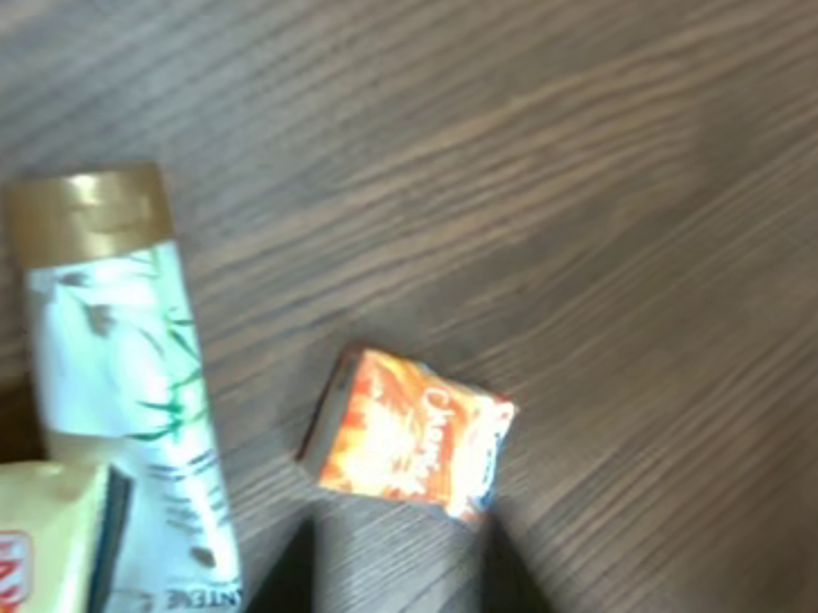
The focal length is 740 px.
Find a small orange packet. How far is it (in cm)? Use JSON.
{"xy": [411, 427], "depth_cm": 26.6}
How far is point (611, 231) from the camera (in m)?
0.32
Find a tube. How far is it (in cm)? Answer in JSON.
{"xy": [91, 219], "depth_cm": 21.2}
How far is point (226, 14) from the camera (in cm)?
26.2
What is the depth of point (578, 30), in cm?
30.9
